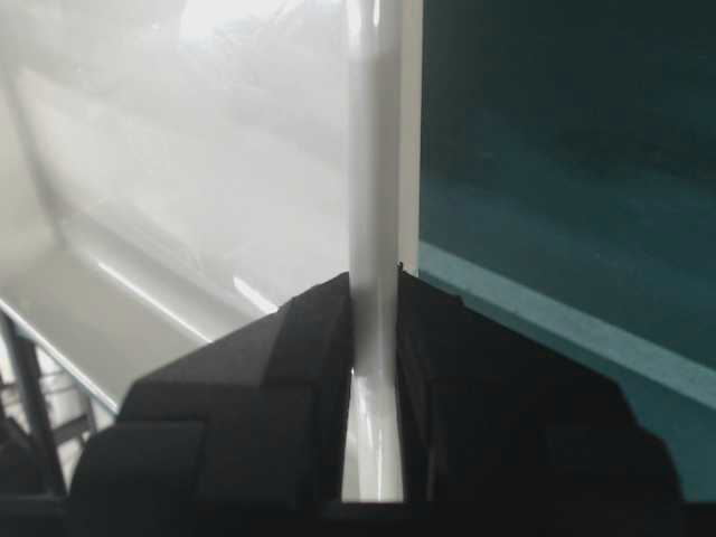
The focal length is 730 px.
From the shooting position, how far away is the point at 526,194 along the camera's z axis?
225 millimetres

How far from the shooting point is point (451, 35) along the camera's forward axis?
22.5 centimetres

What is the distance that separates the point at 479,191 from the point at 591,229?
0.041 m

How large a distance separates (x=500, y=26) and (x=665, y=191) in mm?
67

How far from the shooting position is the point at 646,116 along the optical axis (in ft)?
0.618

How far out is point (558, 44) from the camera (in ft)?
0.653

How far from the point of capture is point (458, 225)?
0.251 m

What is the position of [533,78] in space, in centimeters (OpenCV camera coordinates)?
(5.2, -5.7, 20.9)

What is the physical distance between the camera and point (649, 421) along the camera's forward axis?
0.221 meters

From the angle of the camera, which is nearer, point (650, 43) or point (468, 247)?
point (650, 43)

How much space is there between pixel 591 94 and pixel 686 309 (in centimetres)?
6.4

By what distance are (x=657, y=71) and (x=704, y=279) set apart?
0.056 m

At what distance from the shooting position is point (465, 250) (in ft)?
0.828

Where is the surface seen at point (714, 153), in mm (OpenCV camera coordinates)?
(89, -31, 179)

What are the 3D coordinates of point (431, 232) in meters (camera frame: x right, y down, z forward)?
(0.028, -0.017, 0.262)

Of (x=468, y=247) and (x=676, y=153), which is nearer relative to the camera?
(x=676, y=153)

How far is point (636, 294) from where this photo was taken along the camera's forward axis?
0.686ft

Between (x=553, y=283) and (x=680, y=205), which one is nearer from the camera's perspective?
(x=680, y=205)

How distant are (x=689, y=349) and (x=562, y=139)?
69 millimetres

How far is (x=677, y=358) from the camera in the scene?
206mm

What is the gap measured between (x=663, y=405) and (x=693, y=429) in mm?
10
